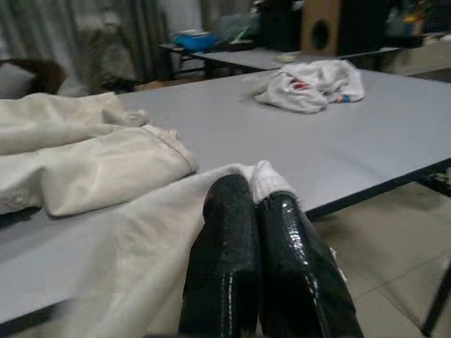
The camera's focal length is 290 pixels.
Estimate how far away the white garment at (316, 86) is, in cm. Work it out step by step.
Actual size ~ 24.5 cm
Edges: (254, 95), (360, 80)
Apparent size = sqrt((360 - 254)**2 + (95 - 80)**2) = 107 px
Depth = focal length * actual size / apparent size = 290 * 24.5 / 107 = 66.4 cm
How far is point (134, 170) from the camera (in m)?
0.342
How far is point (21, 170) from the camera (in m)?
0.282
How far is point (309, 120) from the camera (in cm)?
51.2
